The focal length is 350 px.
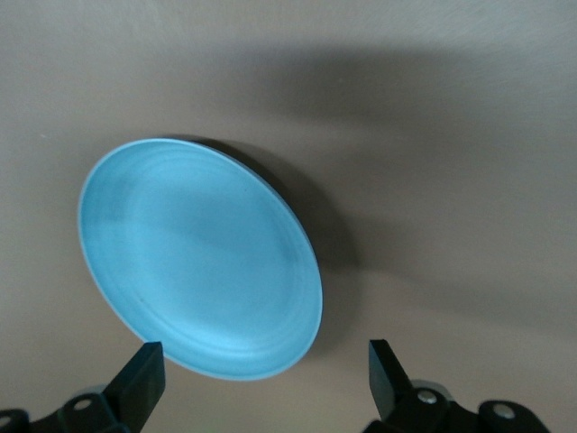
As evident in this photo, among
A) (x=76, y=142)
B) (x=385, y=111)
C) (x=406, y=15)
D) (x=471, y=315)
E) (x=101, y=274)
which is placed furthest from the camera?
(x=101, y=274)

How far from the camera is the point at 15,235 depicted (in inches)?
13.84

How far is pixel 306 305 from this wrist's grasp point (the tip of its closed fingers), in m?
0.09

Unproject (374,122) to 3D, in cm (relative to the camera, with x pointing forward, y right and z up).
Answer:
(19.7, 4.7, 5.4)

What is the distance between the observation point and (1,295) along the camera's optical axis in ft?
1.34

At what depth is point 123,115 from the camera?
25.0cm

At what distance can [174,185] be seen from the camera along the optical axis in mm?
251

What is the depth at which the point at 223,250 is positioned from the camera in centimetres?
26.3

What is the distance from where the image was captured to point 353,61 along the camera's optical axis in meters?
0.19

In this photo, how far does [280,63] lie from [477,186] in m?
0.13

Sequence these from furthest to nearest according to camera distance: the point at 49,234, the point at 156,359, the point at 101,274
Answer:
the point at 49,234 → the point at 101,274 → the point at 156,359

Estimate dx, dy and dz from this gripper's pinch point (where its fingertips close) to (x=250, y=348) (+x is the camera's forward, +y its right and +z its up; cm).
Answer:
(12.6, -2.3, -4.9)

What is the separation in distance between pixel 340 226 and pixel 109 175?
0.17m

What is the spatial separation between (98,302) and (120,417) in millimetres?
278

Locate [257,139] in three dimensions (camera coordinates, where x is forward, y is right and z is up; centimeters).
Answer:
(22.4, -2.1, 5.0)

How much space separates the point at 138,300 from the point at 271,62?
23.3 centimetres

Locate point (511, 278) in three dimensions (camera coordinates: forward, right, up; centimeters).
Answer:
(20.8, 13.3, -3.6)

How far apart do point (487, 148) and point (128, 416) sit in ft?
0.66

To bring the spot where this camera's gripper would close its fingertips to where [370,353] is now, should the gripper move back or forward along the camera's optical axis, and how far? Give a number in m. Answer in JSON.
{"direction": "back", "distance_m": 0.021}

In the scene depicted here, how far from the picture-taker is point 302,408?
31.7 centimetres

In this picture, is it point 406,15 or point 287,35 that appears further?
point 287,35

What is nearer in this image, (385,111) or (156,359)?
(156,359)

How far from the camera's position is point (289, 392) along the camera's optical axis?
1.029 ft

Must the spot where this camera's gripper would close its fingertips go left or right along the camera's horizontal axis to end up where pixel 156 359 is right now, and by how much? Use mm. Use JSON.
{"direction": "left", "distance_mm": 44}

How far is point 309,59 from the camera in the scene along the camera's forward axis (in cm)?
19.4

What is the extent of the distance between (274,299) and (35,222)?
250mm
